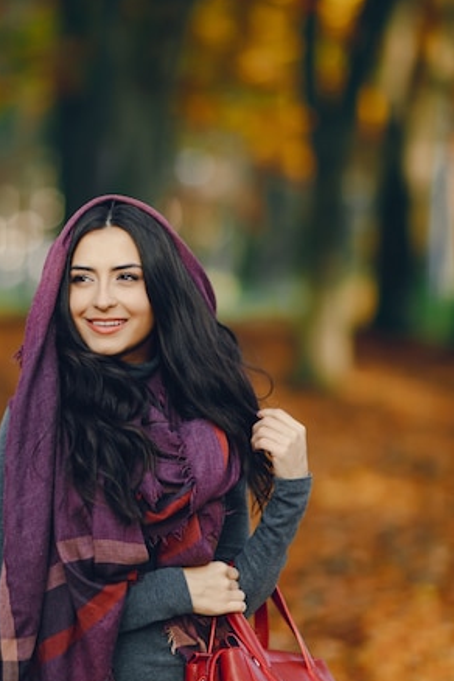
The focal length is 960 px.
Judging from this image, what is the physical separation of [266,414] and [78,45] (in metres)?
8.52

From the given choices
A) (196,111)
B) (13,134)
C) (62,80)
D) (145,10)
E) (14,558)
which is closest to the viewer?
(14,558)

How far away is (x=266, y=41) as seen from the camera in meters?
15.7

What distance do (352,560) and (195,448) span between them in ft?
16.1

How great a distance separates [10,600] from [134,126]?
7.29 metres

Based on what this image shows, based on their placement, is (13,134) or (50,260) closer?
(50,260)

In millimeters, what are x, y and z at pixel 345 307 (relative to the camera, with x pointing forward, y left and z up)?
(11253, -1388, 390)

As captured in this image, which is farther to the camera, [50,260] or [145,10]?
[145,10]

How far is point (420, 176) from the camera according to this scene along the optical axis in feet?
48.9

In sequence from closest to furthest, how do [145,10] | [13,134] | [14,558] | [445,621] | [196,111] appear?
[14,558] < [445,621] < [145,10] < [196,111] < [13,134]

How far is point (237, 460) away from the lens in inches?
89.6

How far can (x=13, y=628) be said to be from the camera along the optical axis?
81.9 inches

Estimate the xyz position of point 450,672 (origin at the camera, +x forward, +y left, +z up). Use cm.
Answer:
(505, -117, -174)

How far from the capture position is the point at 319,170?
1114 centimetres

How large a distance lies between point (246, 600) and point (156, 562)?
0.24m

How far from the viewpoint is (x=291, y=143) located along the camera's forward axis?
689 inches

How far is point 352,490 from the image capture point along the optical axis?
8271 millimetres

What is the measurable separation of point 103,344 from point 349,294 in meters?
9.23

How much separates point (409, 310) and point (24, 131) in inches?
666

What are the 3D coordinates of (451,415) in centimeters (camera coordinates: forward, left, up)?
(1077, -250, -84)

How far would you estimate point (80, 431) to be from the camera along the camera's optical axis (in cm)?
218

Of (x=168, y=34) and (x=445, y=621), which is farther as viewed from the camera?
(x=168, y=34)

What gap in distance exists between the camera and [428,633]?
18.2ft
